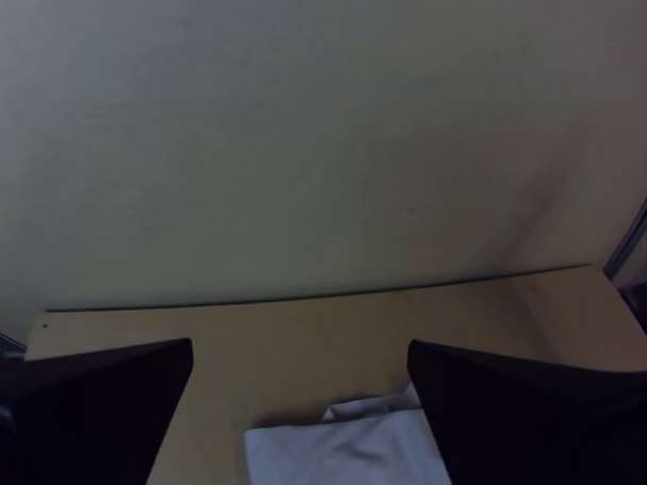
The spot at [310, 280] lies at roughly 22.4 inches from the camera.
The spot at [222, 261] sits 19.9 inches from the camera.
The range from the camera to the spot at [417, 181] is 19.8 inches.
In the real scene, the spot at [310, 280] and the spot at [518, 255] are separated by 16.8 inches, point to point.
